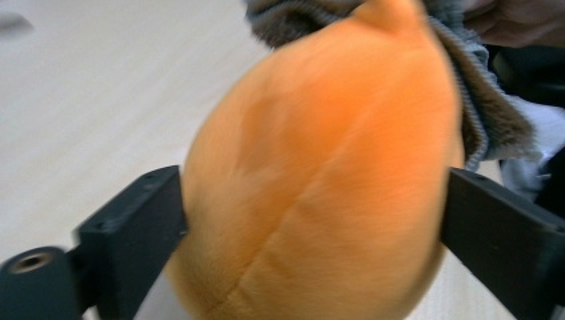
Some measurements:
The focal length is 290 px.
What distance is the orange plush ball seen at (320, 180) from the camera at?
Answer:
0.081 m
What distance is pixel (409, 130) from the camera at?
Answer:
0.085 m
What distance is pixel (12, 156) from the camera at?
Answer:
0.204 m
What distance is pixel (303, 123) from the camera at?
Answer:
0.084 m
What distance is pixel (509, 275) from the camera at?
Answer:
0.068 m
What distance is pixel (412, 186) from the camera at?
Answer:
0.083 m
